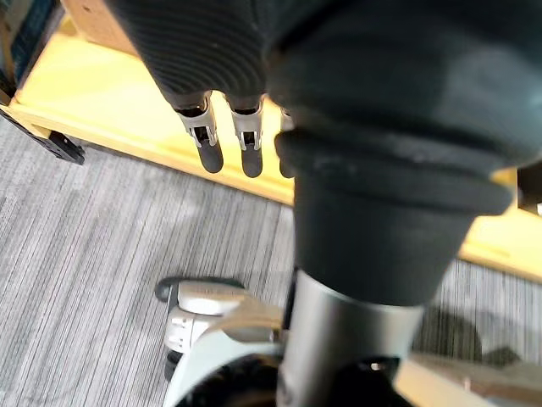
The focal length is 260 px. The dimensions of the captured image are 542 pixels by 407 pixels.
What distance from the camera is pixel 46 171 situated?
21.96 inches

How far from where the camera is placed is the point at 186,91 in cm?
9.3

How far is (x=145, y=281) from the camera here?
0.549 meters

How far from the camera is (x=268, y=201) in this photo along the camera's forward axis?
623 mm

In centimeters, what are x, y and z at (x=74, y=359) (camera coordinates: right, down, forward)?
(-39.4, 28.9, 49.7)

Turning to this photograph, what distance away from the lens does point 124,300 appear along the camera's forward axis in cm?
53.6

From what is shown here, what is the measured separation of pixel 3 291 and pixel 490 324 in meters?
1.125

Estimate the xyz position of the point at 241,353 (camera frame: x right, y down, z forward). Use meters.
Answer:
(-0.016, 0.062, 0.112)

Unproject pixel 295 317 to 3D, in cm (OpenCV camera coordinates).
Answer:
(0.5, 3.3, 7.8)

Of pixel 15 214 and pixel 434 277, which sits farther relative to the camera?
pixel 15 214

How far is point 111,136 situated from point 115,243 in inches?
10.19

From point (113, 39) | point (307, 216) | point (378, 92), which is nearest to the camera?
point (378, 92)

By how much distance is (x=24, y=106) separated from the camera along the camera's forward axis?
0.382 metres

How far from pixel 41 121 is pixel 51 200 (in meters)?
0.223

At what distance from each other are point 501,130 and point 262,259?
0.570m

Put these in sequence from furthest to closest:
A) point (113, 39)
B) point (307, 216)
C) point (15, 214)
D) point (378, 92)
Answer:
point (15, 214) → point (113, 39) → point (307, 216) → point (378, 92)

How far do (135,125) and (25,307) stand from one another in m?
0.438

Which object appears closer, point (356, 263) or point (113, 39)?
point (356, 263)

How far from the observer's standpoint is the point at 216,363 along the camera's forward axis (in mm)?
114

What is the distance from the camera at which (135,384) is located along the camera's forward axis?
0.507m

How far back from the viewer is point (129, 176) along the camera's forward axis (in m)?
0.582

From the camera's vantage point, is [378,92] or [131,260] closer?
[378,92]
